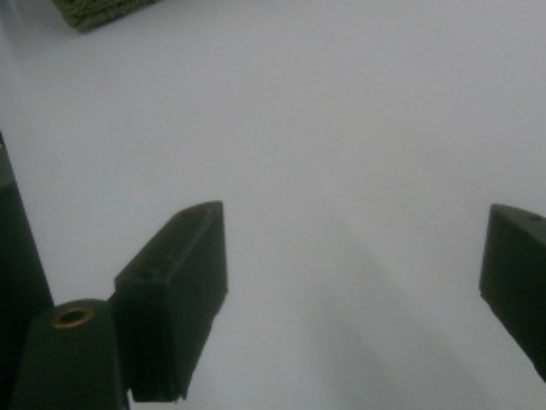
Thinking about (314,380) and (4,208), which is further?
(4,208)

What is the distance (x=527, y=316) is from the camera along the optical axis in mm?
80

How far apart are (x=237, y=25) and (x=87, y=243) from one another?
0.18m

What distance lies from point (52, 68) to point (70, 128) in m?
0.07

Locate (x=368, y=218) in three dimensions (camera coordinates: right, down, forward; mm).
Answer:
(46, 6, 197)

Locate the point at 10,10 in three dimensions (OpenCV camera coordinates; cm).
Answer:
(-21.0, -15.7, 35.7)

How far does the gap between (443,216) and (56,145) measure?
22.2 centimetres

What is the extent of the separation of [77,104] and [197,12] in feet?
0.36

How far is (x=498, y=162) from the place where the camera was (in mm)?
201

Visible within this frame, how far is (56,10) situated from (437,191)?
328 mm

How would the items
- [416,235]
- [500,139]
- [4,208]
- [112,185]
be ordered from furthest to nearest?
1. [4,208]
2. [112,185]
3. [500,139]
4. [416,235]

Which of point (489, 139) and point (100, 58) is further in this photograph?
point (100, 58)

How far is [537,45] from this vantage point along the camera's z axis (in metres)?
0.24

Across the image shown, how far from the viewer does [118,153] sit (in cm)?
24.8

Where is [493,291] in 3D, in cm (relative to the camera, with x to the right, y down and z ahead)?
(5.1, 2.0, 9.3)

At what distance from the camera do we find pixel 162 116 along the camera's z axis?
0.26 meters

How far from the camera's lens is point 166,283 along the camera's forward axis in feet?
0.23

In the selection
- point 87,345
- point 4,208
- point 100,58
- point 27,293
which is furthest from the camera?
point 4,208

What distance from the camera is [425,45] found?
0.26 meters

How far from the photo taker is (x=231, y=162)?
0.23 metres

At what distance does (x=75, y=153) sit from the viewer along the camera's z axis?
0.833ft

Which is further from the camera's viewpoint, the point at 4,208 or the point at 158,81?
the point at 4,208

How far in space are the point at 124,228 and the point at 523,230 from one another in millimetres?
186
